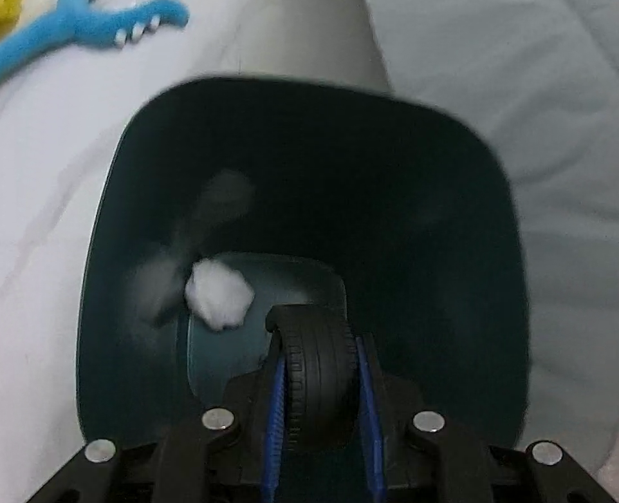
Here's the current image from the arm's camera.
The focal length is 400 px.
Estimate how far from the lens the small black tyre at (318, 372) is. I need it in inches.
~4.3 inches

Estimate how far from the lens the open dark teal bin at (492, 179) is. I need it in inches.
~8.8 inches

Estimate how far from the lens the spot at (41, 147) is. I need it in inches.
~17.4 inches

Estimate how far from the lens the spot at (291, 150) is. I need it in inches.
~10.6 inches

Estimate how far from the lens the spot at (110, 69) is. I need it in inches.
~19.5 inches

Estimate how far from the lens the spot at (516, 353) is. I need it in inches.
~7.7 inches

